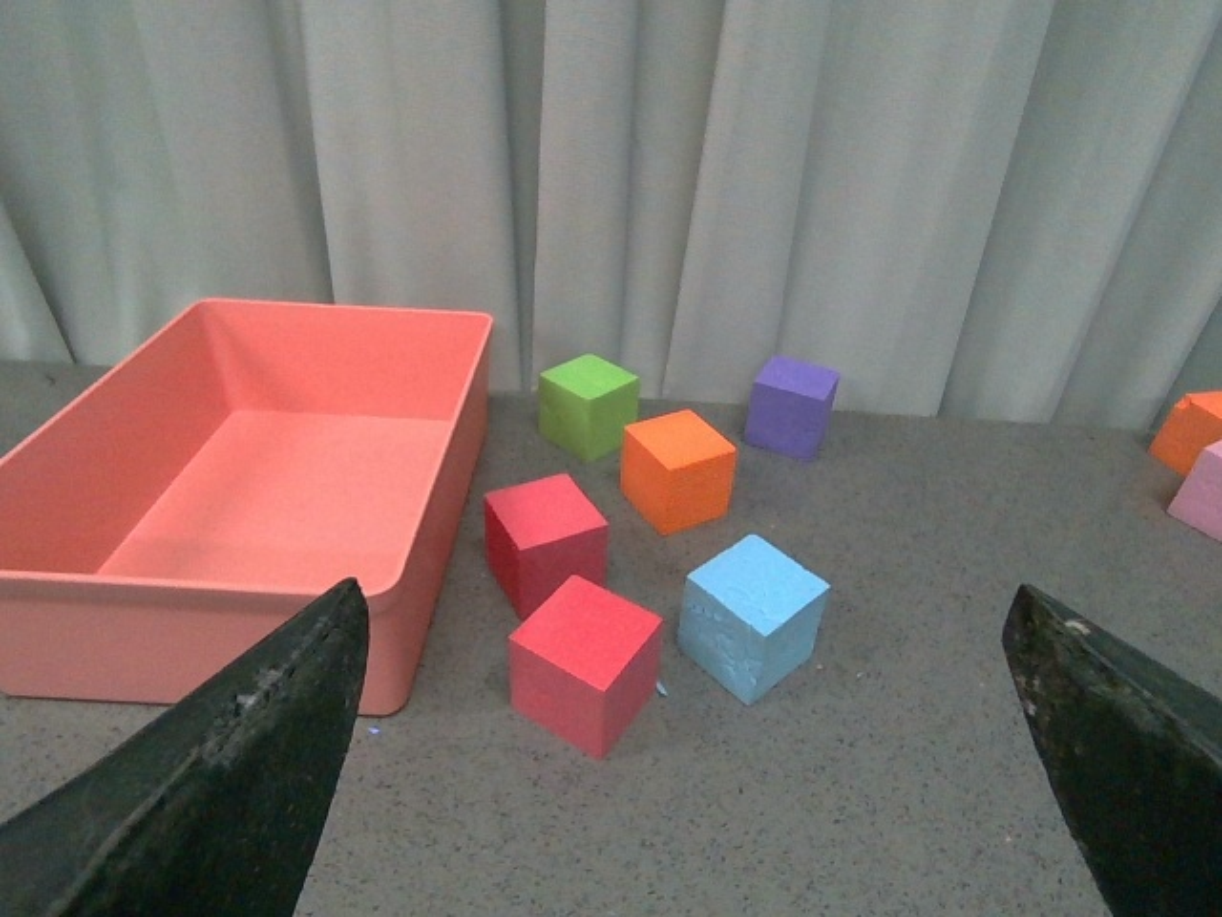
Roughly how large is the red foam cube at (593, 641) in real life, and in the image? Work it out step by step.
Actual size ≈ 8.0 cm
Edges: (544, 726), (621, 596)
Size in the image = √((621 − 544)² + (726 − 596)²) = 151 px
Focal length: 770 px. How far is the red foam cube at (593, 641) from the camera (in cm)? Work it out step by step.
Depth = focal length × actual size / size in the image = 770 × 8.0 / 151 = 40.8 cm
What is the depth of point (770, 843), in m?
0.366
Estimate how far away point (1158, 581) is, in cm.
54.9
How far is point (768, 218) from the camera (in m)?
0.623
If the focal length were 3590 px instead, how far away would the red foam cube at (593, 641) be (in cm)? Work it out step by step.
Depth = focal length × actual size / size in the image = 3590 × 8.0 / 151 = 190.2 cm
